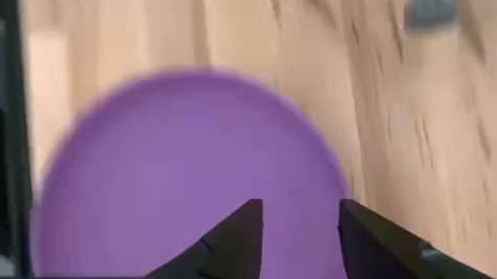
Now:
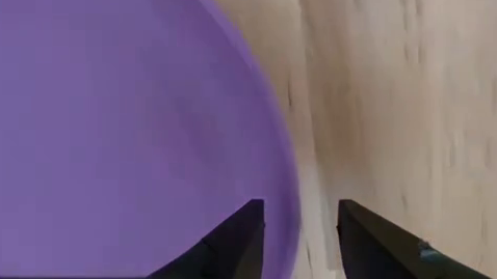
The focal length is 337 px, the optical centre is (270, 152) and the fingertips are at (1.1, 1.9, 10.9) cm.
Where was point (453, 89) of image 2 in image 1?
[456, 185]
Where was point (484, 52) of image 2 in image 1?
[471, 162]
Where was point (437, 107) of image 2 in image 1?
[447, 196]
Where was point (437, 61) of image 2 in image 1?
[442, 166]
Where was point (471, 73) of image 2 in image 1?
[466, 174]
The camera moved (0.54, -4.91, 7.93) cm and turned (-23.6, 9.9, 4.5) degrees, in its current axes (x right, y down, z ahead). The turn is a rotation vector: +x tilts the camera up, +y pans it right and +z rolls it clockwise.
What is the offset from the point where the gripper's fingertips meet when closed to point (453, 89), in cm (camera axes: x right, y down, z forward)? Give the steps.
In image 1: (456, 185)
Lens distortion: small
Without the rotation = (456, 185) rotated by (23.6, -9.9, -4.5) degrees = (389, 33)
Parallax in x = 389 - 453 = -64 px
Pixels from centre = 389 - 270 = 119 px
Depth = (focal length * move right - pixels from centre * move ahead) / parallax = (337 * 0.54 - 119 * 7.93) / (-64) = (181.98 - 943.67) / (-64) = -761.69 / (-64) = 11.9 cm
Right of the camera = (x - centre x) * depth / focal length = (453 - 270) * 11.9 / 337 = 6.5 cm
Down from the camera = (y - centre y) * depth / focal length = (89 - 152) * 11.9 / 337 = -2.2 cm
Offset = (right, down, depth) - fingertips = (6.5, -2.2, 11.9) - (1.1, 1.9, 10.9) = (5.4, -4.1, 1.0) cm
If I closed now, would that point be between the fingertips? no
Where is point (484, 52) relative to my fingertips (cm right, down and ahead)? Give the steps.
In image 1: (471, 162)
Lens distortion: small
Without the rotation = (471, 162) rotated by (23.6, -9.9, -4.5) degrees = (406, 8)
Parallax in x = 406 - 484 = -78 px
Pixels from centre = 406 - 270 = 136 px
Depth = (focal length * move right - pixels from centre * move ahead) / parallax = (337 * 0.54 - 136 * 7.93) / (-78) = (181.98 - 1078.48) / (-78) = -896.5 / (-78) = 11.5 cm
Right of the camera = (x - centre x) * depth / focal length = (484 - 270) * 11.5 / 337 = 7.3 cm
Down from the camera = (y - centre y) * depth / focal length = (52 - 152) * 11.5 / 337 = -3.4 cm
Offset = (right, down, depth) - fingertips = (7.3, -3.4, 11.5) - (1.1, 1.9, 10.9) = (6.2, -5.3, 0.6) cm
If I closed now, would that point be between the fingertips? no
